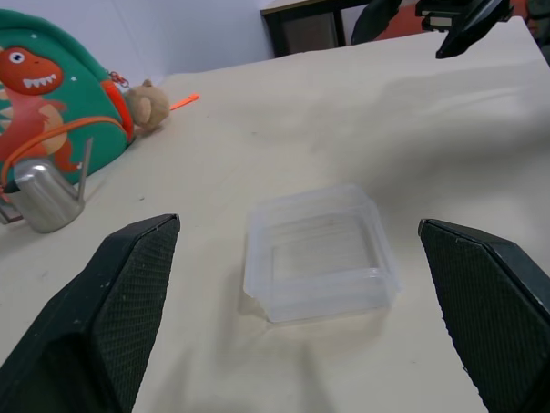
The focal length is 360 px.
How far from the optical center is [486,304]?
73mm

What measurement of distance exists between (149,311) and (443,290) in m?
0.071

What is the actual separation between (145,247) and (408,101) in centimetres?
46.4

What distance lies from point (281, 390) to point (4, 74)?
0.496 m

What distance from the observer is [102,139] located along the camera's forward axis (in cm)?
53.1

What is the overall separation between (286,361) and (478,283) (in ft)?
0.591

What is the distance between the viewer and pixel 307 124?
0.489 meters

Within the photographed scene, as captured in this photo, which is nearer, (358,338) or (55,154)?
(358,338)

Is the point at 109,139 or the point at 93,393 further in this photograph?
the point at 109,139

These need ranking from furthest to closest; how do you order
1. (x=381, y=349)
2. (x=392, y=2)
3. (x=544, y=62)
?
(x=544, y=62), (x=392, y=2), (x=381, y=349)

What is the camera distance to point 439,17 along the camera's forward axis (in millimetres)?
305

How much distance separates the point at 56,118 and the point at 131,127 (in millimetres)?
109

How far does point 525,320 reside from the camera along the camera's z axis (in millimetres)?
63

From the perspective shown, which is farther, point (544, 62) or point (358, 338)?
point (544, 62)

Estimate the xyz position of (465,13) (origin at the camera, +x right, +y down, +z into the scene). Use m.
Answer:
(0.133, -0.135, 0.248)

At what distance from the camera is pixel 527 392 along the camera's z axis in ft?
0.203

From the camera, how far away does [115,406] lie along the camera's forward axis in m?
0.065

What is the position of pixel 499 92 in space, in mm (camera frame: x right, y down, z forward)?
(270, -137, 428)

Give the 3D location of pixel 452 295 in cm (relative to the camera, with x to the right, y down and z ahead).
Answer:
(4.3, 2.2, 8.6)

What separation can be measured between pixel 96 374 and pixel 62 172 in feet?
1.692

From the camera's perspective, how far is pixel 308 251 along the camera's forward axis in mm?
298

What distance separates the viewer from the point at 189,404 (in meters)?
0.222

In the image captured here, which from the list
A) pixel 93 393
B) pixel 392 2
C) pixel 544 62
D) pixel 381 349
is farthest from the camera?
pixel 544 62
